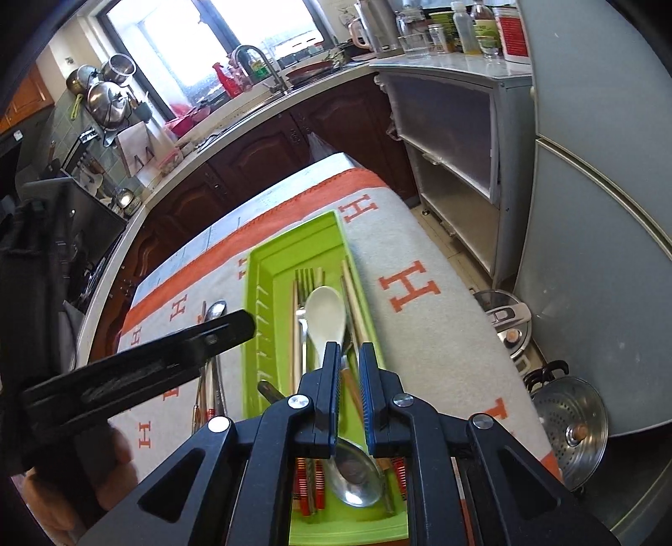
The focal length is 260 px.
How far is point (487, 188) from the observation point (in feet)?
1.775

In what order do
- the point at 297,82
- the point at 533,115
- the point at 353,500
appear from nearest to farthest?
the point at 353,500 → the point at 533,115 → the point at 297,82

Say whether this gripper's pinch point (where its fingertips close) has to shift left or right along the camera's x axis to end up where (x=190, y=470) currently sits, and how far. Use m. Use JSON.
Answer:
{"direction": "left", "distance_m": 0.045}

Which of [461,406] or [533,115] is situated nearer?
[461,406]

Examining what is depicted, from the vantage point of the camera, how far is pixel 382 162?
102.1 centimetres

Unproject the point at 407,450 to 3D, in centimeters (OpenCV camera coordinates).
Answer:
(1.8, 5.0, 6.6)

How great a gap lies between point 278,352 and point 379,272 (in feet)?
0.433

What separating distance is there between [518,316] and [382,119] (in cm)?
88.2

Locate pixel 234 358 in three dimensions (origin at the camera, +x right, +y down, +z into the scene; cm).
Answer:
(-13.0, 8.1, 27.1)

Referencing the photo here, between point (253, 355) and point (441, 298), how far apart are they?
17.7 cm

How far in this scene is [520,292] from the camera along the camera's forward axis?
65.8cm

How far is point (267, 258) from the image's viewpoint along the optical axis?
30.1 centimetres

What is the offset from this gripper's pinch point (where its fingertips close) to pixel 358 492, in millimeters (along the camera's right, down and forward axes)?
(6, 104, 8)

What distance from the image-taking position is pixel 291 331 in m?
0.256

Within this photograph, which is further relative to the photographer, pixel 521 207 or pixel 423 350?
pixel 521 207

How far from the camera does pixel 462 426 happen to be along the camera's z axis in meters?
0.069

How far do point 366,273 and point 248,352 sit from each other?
0.142 m

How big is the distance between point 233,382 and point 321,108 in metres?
0.947

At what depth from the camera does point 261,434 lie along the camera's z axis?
0.064 meters

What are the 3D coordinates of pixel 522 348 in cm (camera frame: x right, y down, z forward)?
(50.3, 17.2, 60.3)

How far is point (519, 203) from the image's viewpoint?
50.4cm

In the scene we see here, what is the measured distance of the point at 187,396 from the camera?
0.873ft

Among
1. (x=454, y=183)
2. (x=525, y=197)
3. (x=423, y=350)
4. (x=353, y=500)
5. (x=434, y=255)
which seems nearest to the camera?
(x=353, y=500)

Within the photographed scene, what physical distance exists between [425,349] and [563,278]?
46.9cm

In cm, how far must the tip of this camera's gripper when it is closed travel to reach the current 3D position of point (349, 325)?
9.4

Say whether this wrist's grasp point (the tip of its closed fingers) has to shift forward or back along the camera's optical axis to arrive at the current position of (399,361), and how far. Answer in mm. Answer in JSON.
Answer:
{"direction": "forward", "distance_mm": 74}

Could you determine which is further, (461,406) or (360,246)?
(360,246)
